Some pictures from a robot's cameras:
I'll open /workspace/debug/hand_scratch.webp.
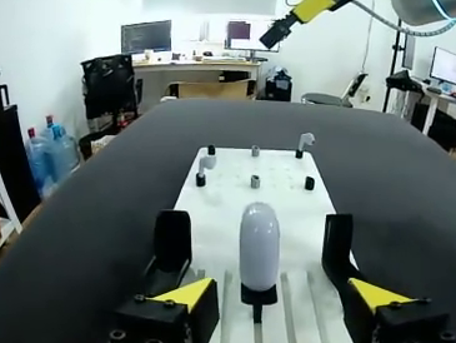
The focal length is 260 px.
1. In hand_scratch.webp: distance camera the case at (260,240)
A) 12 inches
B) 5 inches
B
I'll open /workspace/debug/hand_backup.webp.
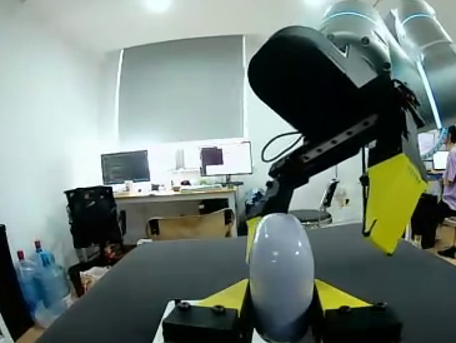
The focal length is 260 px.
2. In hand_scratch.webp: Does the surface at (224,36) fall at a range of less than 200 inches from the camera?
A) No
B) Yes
B
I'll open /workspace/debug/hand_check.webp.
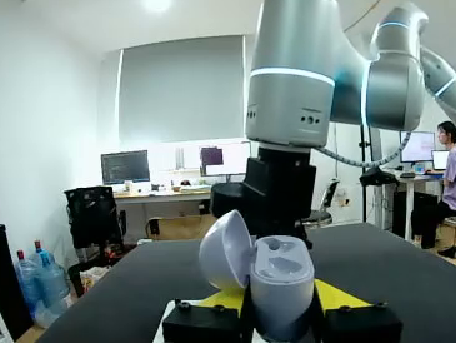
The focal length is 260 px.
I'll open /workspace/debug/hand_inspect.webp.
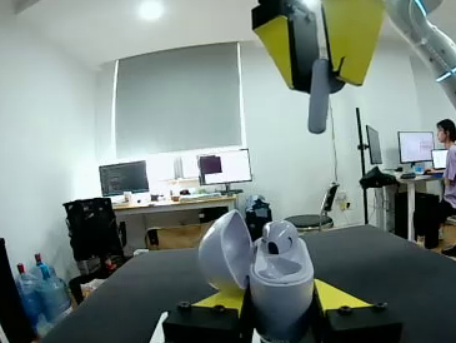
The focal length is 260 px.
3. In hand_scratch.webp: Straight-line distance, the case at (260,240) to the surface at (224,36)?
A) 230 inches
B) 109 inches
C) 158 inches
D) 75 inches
B
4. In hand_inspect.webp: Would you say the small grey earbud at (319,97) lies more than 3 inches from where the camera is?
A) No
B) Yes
B
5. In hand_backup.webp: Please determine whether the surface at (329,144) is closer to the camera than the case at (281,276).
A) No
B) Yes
A
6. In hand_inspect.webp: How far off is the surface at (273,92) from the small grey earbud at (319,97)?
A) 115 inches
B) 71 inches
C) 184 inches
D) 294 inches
A
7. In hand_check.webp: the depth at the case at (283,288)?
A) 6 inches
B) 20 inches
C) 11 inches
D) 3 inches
D
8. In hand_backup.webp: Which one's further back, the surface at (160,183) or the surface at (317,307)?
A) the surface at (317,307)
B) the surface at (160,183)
B
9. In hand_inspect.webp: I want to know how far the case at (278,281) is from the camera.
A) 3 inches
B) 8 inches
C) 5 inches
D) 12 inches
A
